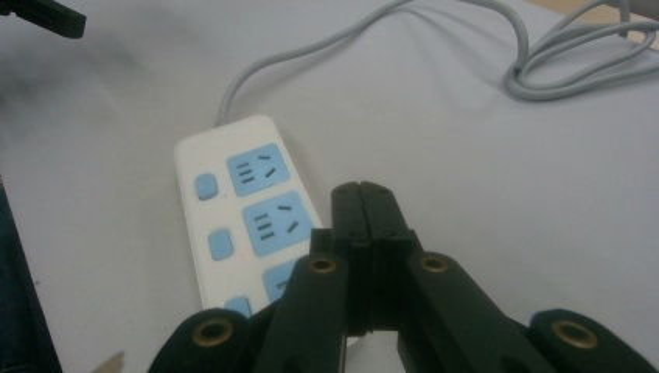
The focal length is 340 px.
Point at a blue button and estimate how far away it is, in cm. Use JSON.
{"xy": [204, 182], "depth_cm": 20.5}
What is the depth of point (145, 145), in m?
0.269
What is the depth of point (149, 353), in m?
0.178
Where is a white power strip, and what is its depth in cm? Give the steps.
Position in the image: (252, 219)
Edge pixels: (189, 228), (311, 204)
Span in pixels = sqrt((311 - 189)^2 + (228 - 204)^2) = 124 px
Real span: about 7.0 cm
Distance from the camera = focal length * real span / span in pixels = 340 * 7.0 / 124 = 19.2 cm
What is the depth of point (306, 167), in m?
0.247
